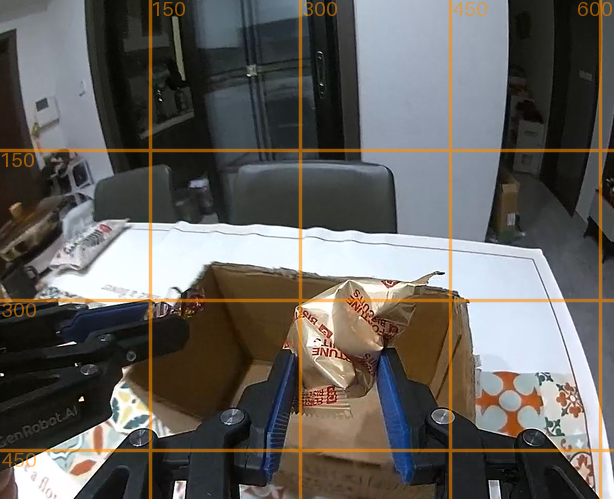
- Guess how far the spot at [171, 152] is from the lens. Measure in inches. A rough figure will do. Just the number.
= 86
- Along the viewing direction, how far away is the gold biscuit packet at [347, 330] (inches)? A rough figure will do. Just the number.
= 4
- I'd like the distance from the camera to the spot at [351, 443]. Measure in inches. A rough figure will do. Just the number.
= 10
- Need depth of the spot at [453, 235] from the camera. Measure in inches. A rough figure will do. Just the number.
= 53
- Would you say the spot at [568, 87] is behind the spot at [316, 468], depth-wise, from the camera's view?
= Yes.
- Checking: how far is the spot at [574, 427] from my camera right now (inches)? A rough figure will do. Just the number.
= 8
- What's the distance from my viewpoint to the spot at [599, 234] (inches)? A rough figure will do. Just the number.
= 60
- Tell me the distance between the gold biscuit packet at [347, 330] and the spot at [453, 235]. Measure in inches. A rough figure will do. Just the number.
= 55
